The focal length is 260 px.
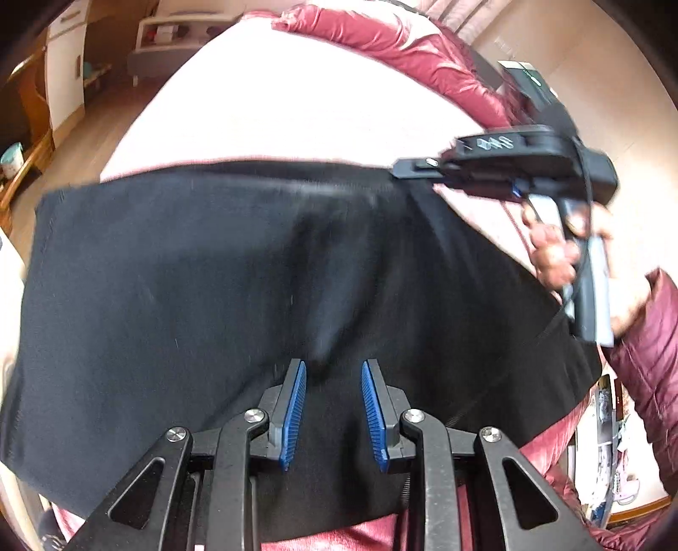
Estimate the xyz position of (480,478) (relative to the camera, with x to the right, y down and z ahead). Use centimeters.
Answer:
(4.2, 5.2, 5.2)

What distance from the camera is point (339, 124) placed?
241 mm

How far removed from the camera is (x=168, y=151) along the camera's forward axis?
155 millimetres

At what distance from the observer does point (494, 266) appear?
206 mm

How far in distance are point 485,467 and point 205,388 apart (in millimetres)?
111

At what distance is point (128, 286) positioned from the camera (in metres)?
0.10

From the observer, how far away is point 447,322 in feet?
0.56

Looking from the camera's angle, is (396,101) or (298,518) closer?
(298,518)

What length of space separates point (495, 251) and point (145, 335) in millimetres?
273

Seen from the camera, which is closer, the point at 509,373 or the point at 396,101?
the point at 509,373

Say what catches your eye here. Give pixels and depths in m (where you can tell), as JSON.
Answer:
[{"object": "crumpled maroon quilt", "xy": [403, 38]}, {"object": "pink bed", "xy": [296, 106], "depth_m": 0.231}, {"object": "maroon sleeve", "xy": [648, 339]}]

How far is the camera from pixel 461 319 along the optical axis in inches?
6.98

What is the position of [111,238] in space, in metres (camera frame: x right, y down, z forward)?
(-0.118, -0.030, 0.100)

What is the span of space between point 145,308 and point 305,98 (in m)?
0.29

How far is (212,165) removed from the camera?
145 mm

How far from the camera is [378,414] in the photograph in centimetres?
7.8

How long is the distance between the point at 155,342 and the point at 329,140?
8.76 inches

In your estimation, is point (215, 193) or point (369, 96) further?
point (369, 96)
